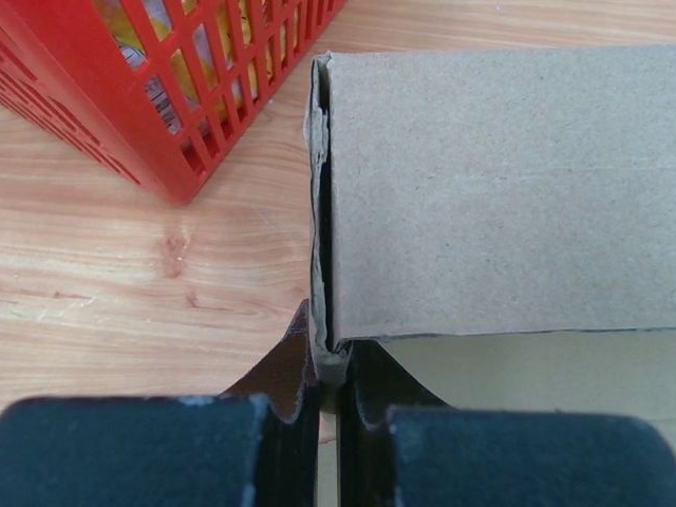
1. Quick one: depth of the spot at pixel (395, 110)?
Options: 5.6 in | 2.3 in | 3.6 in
3.6 in
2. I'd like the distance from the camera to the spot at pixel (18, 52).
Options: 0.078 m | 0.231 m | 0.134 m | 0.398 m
0.134 m
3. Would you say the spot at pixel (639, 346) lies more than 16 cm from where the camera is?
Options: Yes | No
Yes
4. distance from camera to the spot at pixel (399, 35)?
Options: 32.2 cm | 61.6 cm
32.2 cm
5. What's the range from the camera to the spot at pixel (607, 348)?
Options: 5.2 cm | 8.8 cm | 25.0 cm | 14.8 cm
25.0 cm
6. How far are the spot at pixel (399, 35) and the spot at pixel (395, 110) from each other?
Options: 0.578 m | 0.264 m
0.264 m
